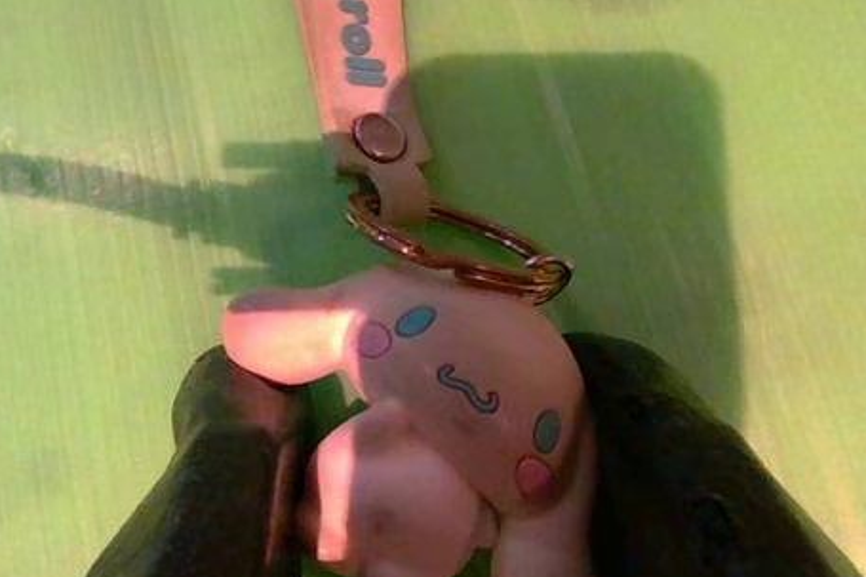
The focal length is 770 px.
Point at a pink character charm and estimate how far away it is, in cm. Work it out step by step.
Location: (469, 454)
Edges: (308, 487), (587, 436)
Apparent size = √((587 - 308)² + (487 - 436)²) = 284 px
True size ≈ 3.0 cm
Depth = focal length × true size / apparent size = 770 × 3.0 / 284 = 8.1 cm
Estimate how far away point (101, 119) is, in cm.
11.6
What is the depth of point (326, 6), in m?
0.110
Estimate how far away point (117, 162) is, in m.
0.114
